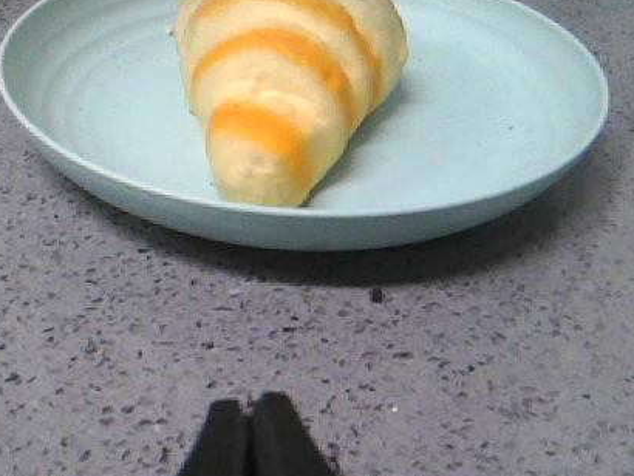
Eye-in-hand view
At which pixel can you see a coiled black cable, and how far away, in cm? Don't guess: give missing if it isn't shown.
missing
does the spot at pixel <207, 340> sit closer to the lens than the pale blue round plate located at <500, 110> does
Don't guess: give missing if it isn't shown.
yes
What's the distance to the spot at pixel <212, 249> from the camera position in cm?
Looks like 21.5 cm.
